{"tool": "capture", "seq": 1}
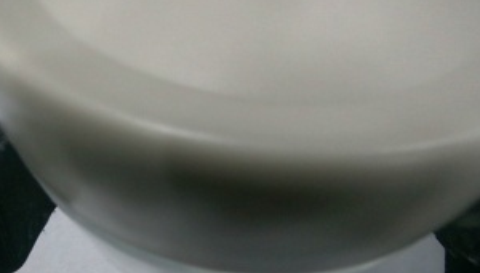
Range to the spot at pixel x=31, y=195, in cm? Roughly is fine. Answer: 8
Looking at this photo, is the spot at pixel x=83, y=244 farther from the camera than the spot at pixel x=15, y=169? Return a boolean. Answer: True
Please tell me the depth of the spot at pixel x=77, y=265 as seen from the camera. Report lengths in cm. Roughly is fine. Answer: 16
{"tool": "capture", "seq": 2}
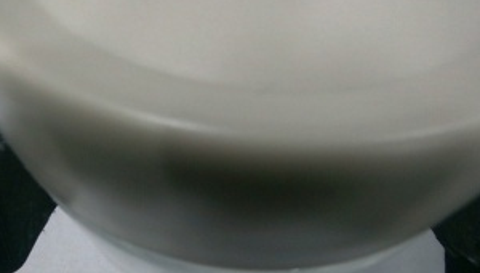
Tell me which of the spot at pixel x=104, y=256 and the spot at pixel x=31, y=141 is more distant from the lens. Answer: spot at pixel x=104, y=256
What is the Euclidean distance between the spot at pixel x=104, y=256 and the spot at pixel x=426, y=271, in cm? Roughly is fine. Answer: 16
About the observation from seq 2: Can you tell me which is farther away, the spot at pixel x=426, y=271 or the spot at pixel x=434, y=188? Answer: spot at pixel x=426, y=271
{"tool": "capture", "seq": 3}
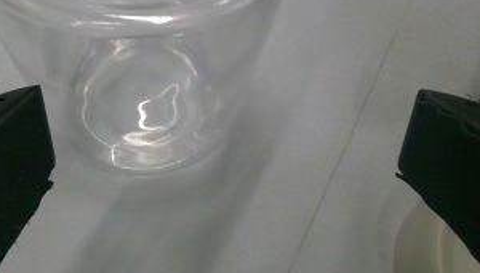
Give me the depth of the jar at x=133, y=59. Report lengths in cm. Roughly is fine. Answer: 17
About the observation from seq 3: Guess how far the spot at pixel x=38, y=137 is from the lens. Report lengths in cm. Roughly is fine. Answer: 7
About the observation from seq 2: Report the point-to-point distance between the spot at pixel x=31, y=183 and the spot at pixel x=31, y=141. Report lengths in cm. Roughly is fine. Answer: 1
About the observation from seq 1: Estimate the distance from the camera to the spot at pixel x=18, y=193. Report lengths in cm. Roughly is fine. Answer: 7
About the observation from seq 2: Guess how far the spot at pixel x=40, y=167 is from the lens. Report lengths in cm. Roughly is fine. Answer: 8
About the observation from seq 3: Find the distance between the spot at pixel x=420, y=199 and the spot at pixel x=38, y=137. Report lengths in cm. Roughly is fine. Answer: 16
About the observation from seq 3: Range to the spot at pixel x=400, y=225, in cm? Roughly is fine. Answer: 15
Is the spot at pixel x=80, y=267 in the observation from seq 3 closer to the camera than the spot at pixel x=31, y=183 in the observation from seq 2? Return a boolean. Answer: False
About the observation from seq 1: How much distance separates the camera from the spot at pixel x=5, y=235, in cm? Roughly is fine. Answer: 7
